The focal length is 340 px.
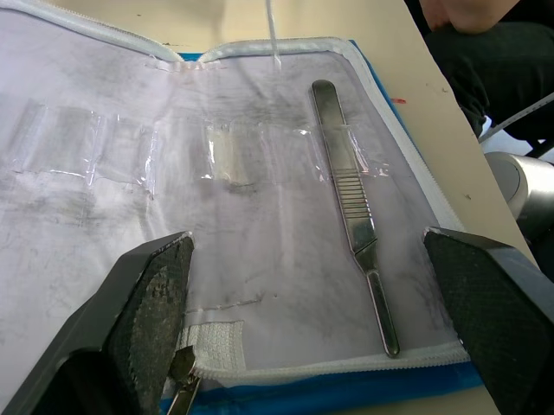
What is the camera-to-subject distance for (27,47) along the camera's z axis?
0.486 feet

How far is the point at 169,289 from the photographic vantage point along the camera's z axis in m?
0.076

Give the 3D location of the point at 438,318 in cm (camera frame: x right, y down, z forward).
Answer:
(4.4, 3.1, 9.1)

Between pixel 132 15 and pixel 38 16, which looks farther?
pixel 132 15

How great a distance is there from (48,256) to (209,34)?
0.152 metres

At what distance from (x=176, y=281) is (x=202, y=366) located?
0.021 meters

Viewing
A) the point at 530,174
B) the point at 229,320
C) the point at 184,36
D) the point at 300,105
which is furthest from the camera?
the point at 530,174

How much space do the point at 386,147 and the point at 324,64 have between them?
0.062m

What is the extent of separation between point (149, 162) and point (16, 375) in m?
0.070

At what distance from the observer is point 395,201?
0.115 m

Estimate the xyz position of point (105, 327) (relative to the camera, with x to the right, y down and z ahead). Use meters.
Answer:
(-0.028, 0.020, 0.055)

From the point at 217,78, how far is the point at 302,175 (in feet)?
0.220

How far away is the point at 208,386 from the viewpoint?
7.9 cm

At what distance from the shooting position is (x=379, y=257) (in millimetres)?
102

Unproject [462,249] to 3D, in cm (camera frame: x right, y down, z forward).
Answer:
(4.4, 1.0, 8.0)

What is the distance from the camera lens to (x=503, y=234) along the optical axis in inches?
4.63

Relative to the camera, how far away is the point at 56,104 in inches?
5.14

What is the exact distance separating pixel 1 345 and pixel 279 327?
0.217 ft

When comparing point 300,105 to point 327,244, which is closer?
point 327,244

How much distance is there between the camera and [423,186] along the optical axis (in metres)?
0.118

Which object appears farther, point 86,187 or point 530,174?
point 530,174

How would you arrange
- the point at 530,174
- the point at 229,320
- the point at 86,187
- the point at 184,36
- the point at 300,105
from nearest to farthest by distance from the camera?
1. the point at 229,320
2. the point at 86,187
3. the point at 300,105
4. the point at 184,36
5. the point at 530,174

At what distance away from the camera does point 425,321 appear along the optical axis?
0.297ft
